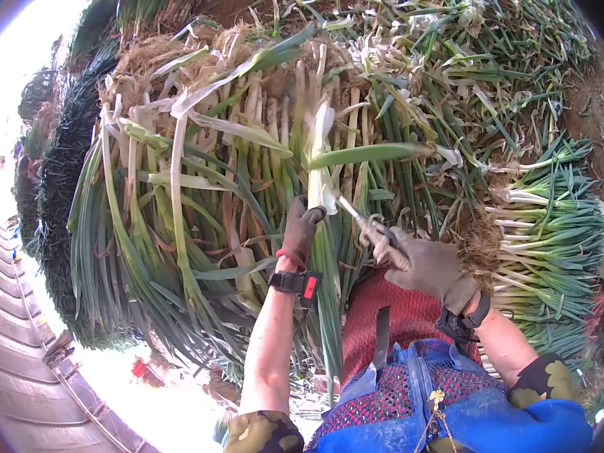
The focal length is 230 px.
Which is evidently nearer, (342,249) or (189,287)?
(189,287)

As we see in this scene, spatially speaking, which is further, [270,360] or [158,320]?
[158,320]

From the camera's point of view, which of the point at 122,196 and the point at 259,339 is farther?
the point at 122,196

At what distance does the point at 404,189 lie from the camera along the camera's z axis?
68.8 centimetres

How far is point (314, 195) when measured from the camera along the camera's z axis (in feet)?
1.518

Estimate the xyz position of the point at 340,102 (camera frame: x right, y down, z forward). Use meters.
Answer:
(0.109, -0.350, 0.583)

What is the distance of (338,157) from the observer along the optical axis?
472 mm

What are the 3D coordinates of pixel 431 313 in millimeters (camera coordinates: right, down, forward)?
(342, 229, 515)

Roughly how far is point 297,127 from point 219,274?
444 mm

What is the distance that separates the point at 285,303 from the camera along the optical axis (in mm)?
377

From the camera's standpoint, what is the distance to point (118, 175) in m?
0.465

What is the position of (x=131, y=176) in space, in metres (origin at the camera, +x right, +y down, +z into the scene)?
(-0.416, -0.126, 0.446)

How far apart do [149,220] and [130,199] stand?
8.9 cm

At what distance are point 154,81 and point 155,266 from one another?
0.519m

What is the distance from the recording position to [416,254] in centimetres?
33.2

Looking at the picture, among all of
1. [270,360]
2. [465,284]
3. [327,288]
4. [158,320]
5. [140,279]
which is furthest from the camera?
[158,320]

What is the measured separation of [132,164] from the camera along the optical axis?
447 mm

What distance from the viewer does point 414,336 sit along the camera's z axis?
1.471 ft

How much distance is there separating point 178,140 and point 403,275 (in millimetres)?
516

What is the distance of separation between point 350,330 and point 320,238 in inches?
12.25

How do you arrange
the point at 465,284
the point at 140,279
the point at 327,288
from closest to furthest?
the point at 465,284
the point at 327,288
the point at 140,279

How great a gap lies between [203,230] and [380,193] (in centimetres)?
49.0

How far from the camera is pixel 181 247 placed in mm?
497
